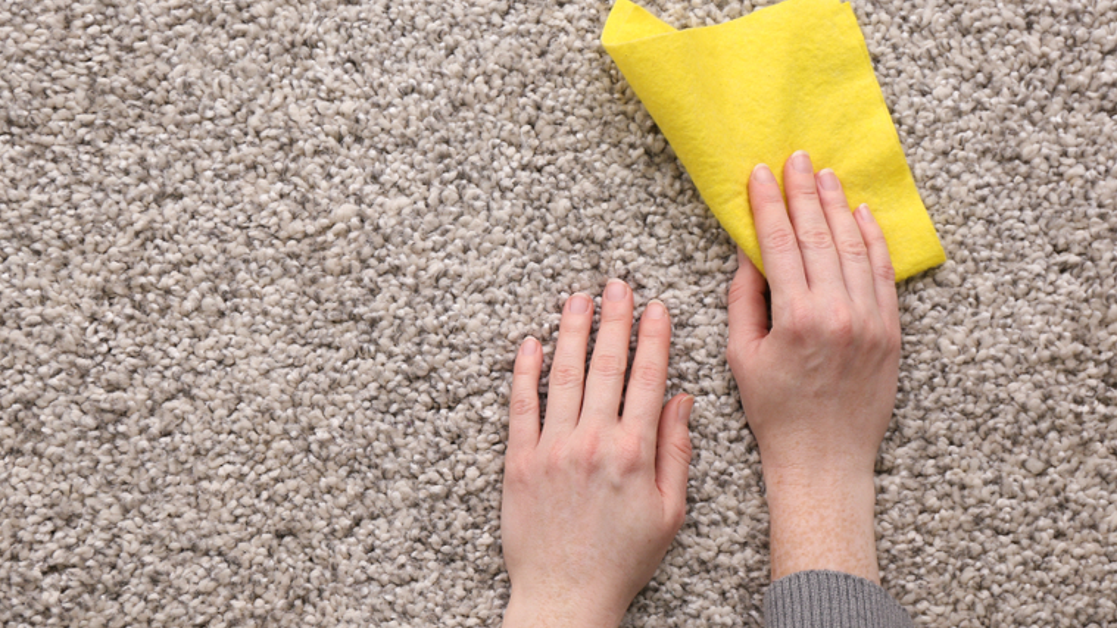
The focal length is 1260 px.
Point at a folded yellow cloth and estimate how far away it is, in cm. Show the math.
Pixel: (774, 111)
Opposite edges: (612, 11), (942, 249)
Apparent span = sqrt((942 - 612)**2 + (249 - 11)**2) = 407 px
Real span ~ 21.6 cm
Distance = focal length * real span / apparent span = 1260 * 21.6 / 407 = 66.9 cm
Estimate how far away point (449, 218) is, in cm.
68.2
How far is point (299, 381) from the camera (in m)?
0.681
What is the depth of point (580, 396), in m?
0.679
